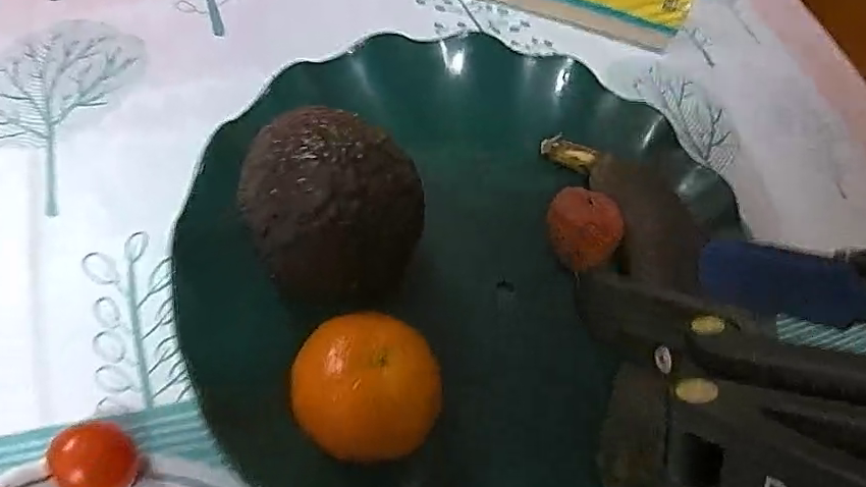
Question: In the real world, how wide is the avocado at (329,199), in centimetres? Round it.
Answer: About 6 cm.

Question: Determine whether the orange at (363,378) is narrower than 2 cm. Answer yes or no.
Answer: No.

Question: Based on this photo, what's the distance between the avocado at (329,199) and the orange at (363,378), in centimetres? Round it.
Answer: About 5 cm.

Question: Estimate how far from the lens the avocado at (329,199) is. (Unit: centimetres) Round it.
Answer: About 18 cm.

